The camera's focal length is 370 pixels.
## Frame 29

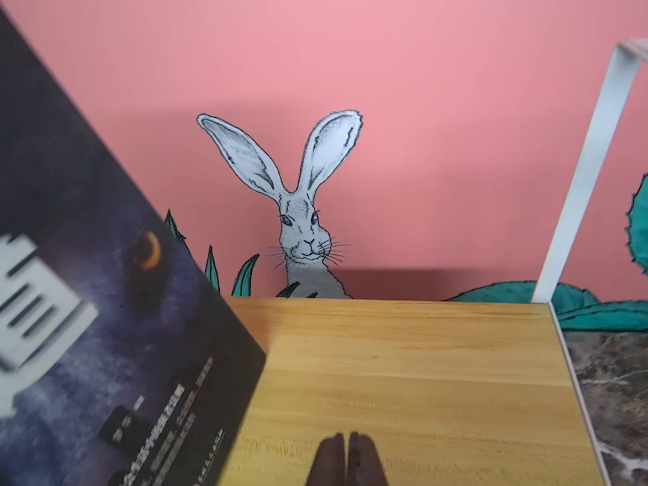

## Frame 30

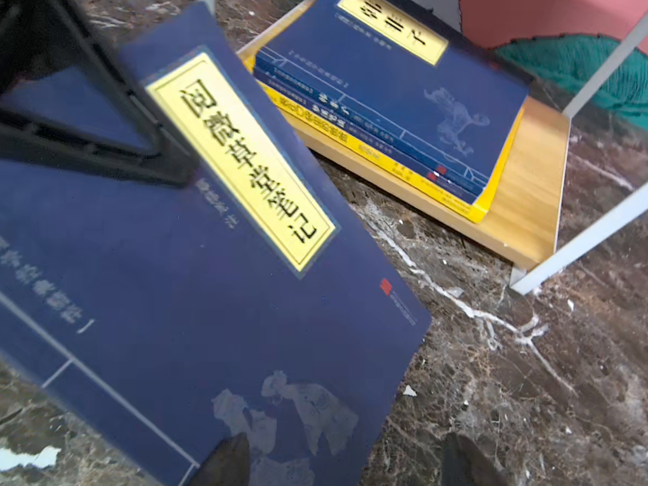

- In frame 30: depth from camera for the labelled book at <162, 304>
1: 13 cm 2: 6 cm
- 1
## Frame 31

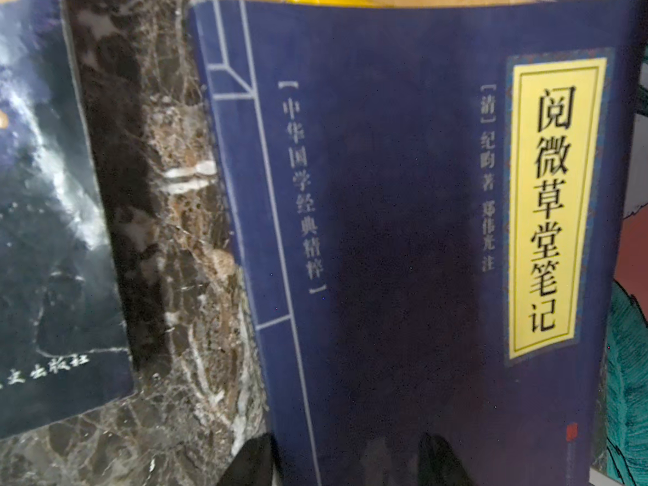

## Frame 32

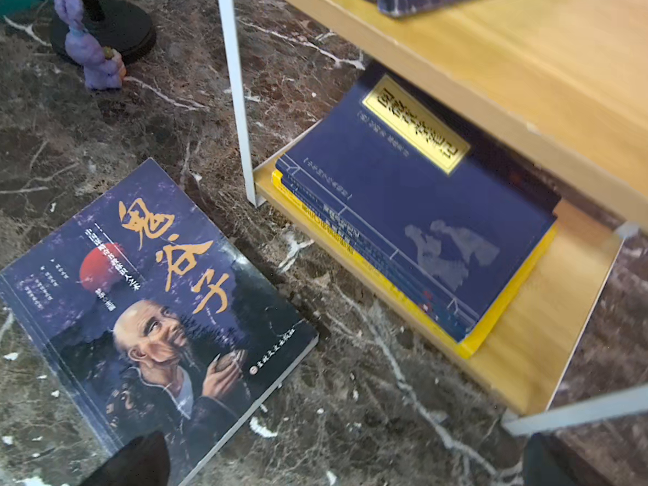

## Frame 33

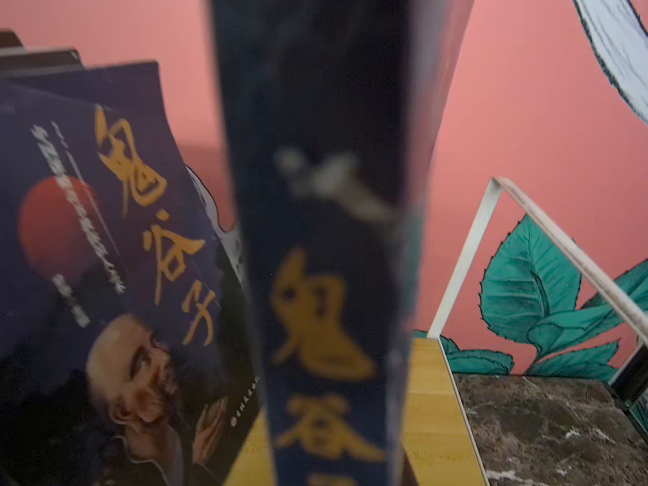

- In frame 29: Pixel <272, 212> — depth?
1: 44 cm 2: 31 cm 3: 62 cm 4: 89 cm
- 1
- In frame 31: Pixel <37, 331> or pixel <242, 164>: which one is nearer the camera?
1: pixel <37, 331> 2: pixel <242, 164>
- 2
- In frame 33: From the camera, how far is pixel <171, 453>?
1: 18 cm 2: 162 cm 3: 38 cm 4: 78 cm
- 1
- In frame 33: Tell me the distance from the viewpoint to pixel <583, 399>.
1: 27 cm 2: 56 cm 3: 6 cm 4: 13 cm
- 2
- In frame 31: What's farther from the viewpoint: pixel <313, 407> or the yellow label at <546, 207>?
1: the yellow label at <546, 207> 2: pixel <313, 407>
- 1
